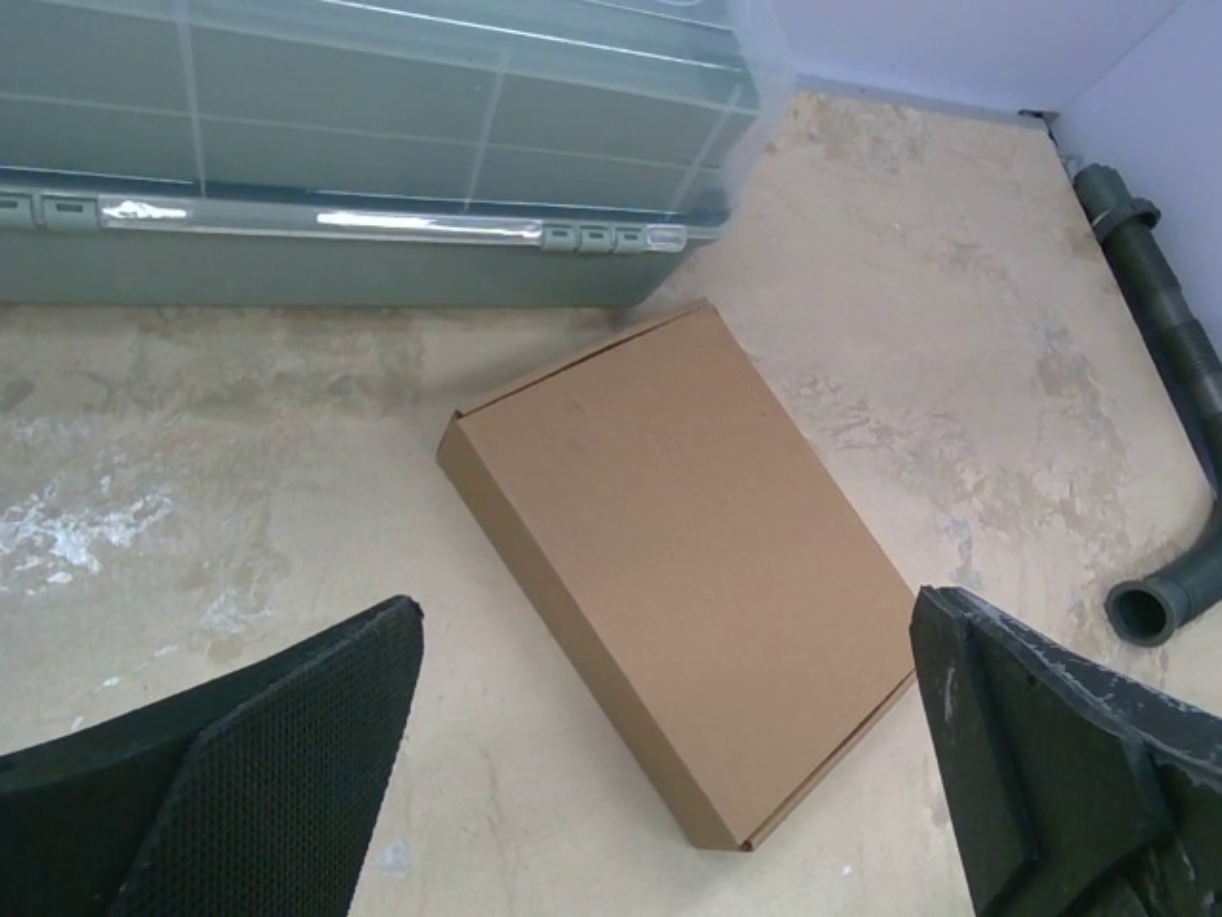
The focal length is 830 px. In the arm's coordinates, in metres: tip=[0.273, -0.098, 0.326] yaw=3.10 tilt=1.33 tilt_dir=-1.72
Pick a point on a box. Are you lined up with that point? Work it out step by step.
Box: pixel (673, 526)
Spot straight below the gripper: (427, 774)
Offset right in the picture ≈ 0.100 m
Offset up in the picture ≈ 0.126 m
Picture right, in the arm's axes = (cos(yaw), sin(yaw)) = (cos(3.10), sin(3.10)) = (-0.999, 0.042)
Picture up, in the arm's axes = (-sin(yaw), cos(yaw)) = (-0.042, -0.999)
Move = offset right * picture right + offset up * picture up = 0.100 * (-0.999, 0.042) + 0.126 * (-0.042, -0.999) = (-0.105, -0.122) m
New position = tip + move = (0.273, -0.098) + (-0.105, -0.122) = (0.168, -0.220) m
Distance to move = sqrt((-0.105)^2 + (-0.122)^2) = 0.161 m
Lined up (within 0.02 m)? 0.161 >= 0.02, so no
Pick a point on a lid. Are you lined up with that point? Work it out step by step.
Lid: pixel (438, 106)
Spot straight below the gripper: (427, 774)
Offset right in the picture ≈ -0.060 m
Offset up in the picture ≈ 0.241 m
Picture right, in the arm's axes = (cos(yaw), sin(yaw)) = (cos(3.10), sin(3.10)) = (-0.999, 0.042)
Picture up, in the arm's axes = (-sin(yaw), cos(yaw)) = (-0.042, -0.999)
Move = offset right * picture right + offset up * picture up = -0.060 * (-0.999, 0.042) + 0.241 * (-0.042, -0.999) = (0.050, -0.243) m
New position = tip + move = (0.273, -0.098) + (0.050, -0.243) = (0.323, -0.341) m
Distance to move = sqrt(0.050^2 + (-0.243)^2) = 0.248 m
Lined up (within 0.02 m)? 0.248 >= 0.02, so no
